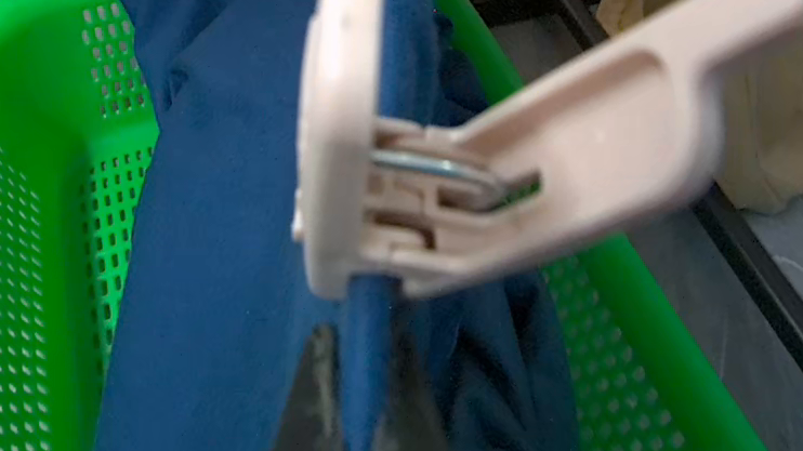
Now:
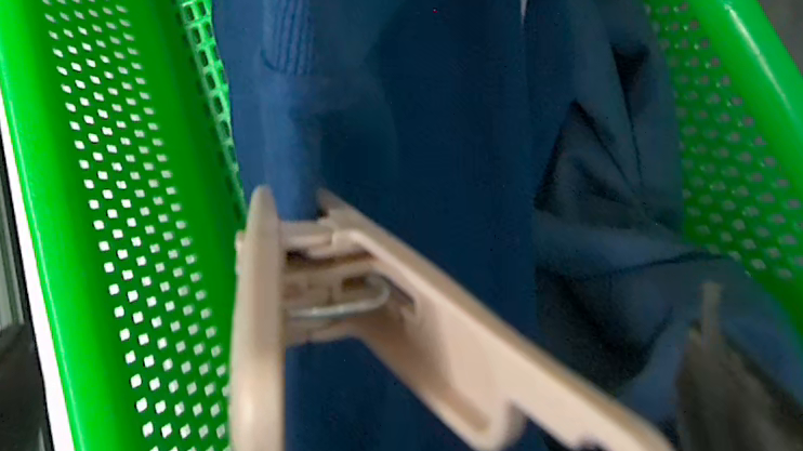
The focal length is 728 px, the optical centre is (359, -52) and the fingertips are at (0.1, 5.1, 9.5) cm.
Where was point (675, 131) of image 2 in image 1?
[571, 389]
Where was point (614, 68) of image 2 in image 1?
[506, 306]
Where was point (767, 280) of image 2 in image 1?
out of view
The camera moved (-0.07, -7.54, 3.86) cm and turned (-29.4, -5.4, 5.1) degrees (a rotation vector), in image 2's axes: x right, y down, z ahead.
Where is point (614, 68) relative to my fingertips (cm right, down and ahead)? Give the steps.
Same point in image 1: (506, 306)
Lens distortion: small, but non-square pixels can throw off triangulation
Estimated depth ≈ 28.5 cm
Right of the camera ≈ 10.0 cm
Down from the camera ≈ 4.4 cm
Offset = (right, down, depth) − fingertips = (10.0, 4.4, 28.5) − (0.1, 5.1, 9.5) = (9.9, -0.7, 19.0) cm
Is that point where the fingertips would close? no
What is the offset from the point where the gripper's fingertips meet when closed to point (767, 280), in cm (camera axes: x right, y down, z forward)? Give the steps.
Same point in image 1: out of view, so can't triangulate
Estimated depth ≈ 27.5 cm
Right of the camera ≈ 15.5 cm
Down from the camera ≈ 11.7 cm
Offset = (right, down, depth) − fingertips = (15.5, 11.7, 27.5) − (0.1, 5.1, 9.5) = (15.4, 6.6, 18.0) cm
Is that point where the fingertips would close? no
